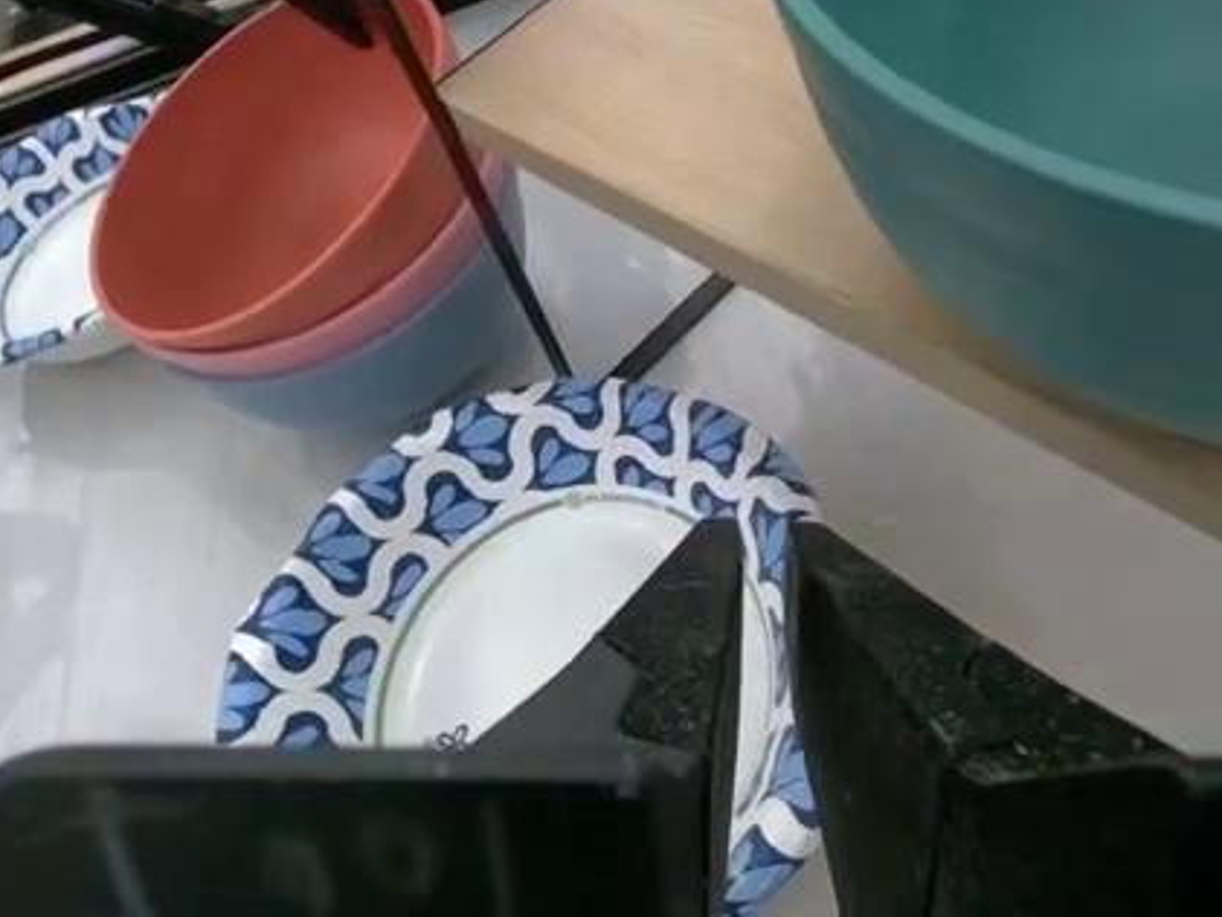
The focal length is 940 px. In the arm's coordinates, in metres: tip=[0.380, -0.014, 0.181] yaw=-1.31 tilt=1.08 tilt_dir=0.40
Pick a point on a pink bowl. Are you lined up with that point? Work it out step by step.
Pink bowl: at (384, 309)
Spot straight below the gripper: (890, 907)
Offset right in the picture ≈ -0.132 m
Offset up in the picture ≈ 0.160 m
Picture right, in the arm's axes = (cos(yaw), sin(yaw)) = (cos(-1.31), sin(-1.31)) = (0.258, -0.966)
Picture up, in the arm's axes = (-sin(yaw), cos(yaw)) = (0.966, 0.258)
Move = offset right × picture right + offset up × picture up = -0.132 × (0.258, -0.966) + 0.160 × (0.966, 0.258) = (0.121, 0.169) m
Goal = tip + move = (0.380, -0.014) + (0.121, 0.169) = (0.501, 0.155) m
Length of the move = √(0.121² + 0.169²) = 0.208 m
Lined up (within 0.02 m)? 0.208 ≥ 0.02, so no
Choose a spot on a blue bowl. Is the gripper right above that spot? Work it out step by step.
Blue bowl: at (396, 378)
Spot straight below the gripper: (890, 907)
Offset right in the picture ≈ -0.141 m
Offset up in the picture ≈ 0.157 m
Picture right, in the arm's axes = (cos(yaw), sin(yaw)) = (cos(-1.31), sin(-1.31)) = (0.258, -0.966)
Picture up, in the arm's axes = (-sin(yaw), cos(yaw)) = (0.966, 0.258)
Move = offset right × picture right + offset up × picture up = -0.141 × (0.258, -0.966) + 0.157 × (0.966, 0.258) = (0.115, 0.177) m
Goal = tip + move = (0.380, -0.014) + (0.115, 0.177) = (0.495, 0.163) m
Length of the move = √(0.115² + 0.177²) = 0.211 m
Lined up (within 0.02 m)? 0.211 ≥ 0.02, so no
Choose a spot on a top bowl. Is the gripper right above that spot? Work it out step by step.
Top bowl: at (288, 187)
Spot straight below the gripper: (890, 907)
Offset right in the picture ≈ -0.203 m
Offset up in the picture ≈ 0.257 m
Picture right, in the arm's axes = (cos(yaw), sin(yaw)) = (cos(-1.31), sin(-1.31)) = (0.258, -0.966)
Picture up, in the arm's axes = (-sin(yaw), cos(yaw)) = (0.966, 0.258)
Move = offset right × picture right + offset up × picture up = -0.203 × (0.258, -0.966) + 0.257 × (0.966, 0.258) = (0.196, 0.262) m
Goal = tip + move = (0.380, -0.014) + (0.196, 0.262) = (0.576, 0.248) m
Length of the move = √(0.196² + 0.262²) = 0.327 m
Lined up (within 0.02 m)? 0.327 ≥ 0.02, so no
